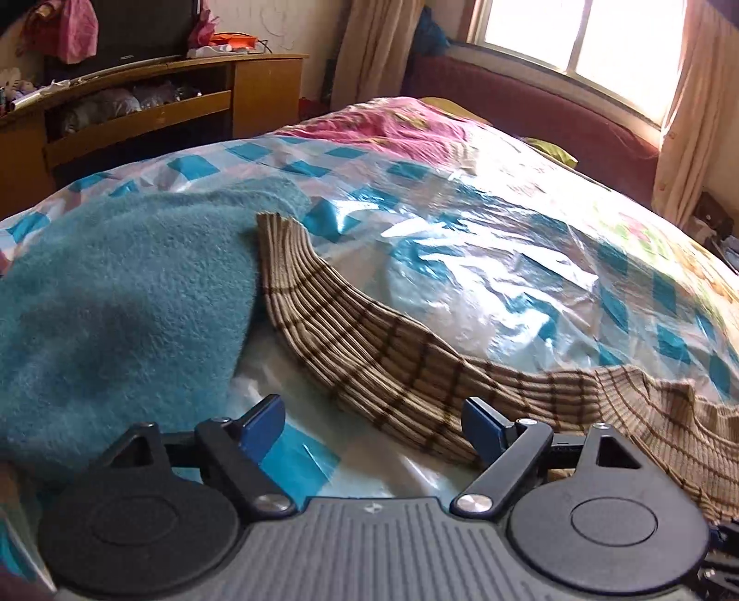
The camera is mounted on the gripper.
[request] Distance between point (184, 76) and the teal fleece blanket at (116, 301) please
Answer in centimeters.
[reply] 107.6
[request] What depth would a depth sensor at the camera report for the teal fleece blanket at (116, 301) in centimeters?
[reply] 16.1
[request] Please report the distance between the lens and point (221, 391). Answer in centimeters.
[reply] 18.2
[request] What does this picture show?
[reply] A dark two-fingered gripper is in front of a bed covered with a shiny blue-and-white checked plastic sheet, with a brown striped cloth and a teal fuzzy item lying on it.
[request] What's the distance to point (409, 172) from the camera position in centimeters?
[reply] 48.1
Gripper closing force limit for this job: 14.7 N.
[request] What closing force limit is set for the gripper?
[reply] 14.7 N
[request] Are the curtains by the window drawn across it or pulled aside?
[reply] The curtains are pulled aside.
